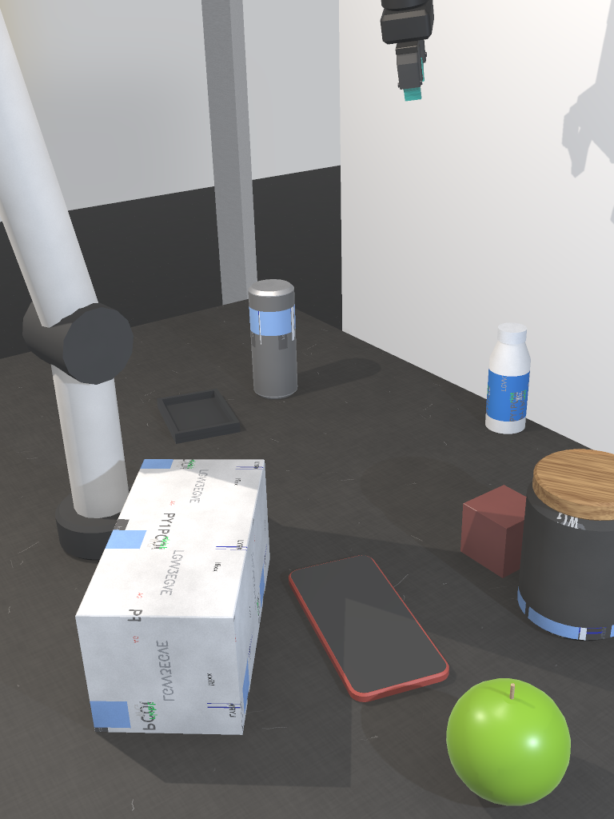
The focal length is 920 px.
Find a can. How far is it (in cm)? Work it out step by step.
Position in the image: (273, 338)
Opposite edges: (270, 279), (277, 398)
Span in pixels = sqrt((277 - 270)^2 + (398 - 279)^2) = 119 px
True span ≈ 14.0 cm
Distance from the camera = focal length * true span / span in pixels = 920 * 14.0 / 119 = 108.2 cm
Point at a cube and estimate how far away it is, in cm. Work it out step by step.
Position in the image: (494, 529)
Opposite edges: (488, 569), (495, 488)
Span in pixels = sqrt((495 - 488)^2 + (569 - 488)^2) = 81 px
True span ≈ 6.9 cm
Distance from the camera = focal length * true span / span in pixels = 920 * 6.9 / 81 = 78.4 cm
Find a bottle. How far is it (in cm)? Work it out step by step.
Position in the image: (508, 381)
Opposite edges: (504, 433), (512, 322)
Span in pixels = sqrt((512 - 504)^2 + (433 - 322)^2) = 111 px
True span ≈ 12.0 cm
Distance from the camera = focal length * true span / span in pixels = 920 * 12.0 / 111 = 99.5 cm
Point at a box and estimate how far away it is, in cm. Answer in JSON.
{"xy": [178, 600], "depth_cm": 58.8}
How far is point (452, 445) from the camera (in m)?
0.97
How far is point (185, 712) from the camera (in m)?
0.61
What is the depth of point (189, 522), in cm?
67.0
